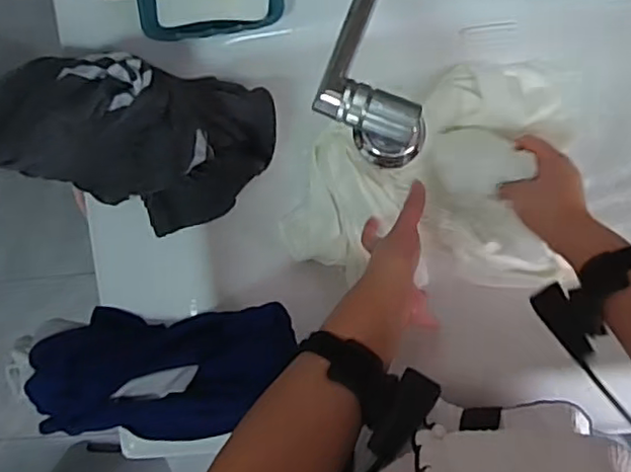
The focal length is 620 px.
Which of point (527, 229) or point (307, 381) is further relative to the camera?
point (527, 229)

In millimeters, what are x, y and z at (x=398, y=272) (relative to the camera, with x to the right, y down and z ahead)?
(70, 31, 523)

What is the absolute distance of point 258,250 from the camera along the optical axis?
68.0cm

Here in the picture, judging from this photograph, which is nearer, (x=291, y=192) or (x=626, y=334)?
(x=626, y=334)

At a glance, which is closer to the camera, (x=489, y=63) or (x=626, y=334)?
(x=626, y=334)

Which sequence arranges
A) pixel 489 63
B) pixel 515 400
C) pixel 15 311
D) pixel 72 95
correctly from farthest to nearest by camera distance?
pixel 15 311 → pixel 489 63 → pixel 515 400 → pixel 72 95

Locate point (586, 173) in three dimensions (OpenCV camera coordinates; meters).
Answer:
(0.302, -0.069, 0.686)

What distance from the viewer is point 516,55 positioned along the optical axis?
672 mm

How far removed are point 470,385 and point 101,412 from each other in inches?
13.61

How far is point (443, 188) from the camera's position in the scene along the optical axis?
25.86 inches

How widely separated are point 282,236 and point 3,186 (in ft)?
3.776

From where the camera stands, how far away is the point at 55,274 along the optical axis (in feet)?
5.298

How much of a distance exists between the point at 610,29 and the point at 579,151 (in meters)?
0.129

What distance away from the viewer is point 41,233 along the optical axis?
5.308ft

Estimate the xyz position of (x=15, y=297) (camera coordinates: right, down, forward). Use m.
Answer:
(-0.731, 0.150, 1.529)

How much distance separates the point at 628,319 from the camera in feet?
1.522

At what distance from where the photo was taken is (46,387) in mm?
572

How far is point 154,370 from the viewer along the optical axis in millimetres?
563

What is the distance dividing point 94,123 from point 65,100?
3.2 cm

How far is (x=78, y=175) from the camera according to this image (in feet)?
1.805

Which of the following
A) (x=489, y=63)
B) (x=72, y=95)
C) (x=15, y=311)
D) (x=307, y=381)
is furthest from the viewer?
(x=15, y=311)

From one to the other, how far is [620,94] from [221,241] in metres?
0.452

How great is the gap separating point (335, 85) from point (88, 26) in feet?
1.062
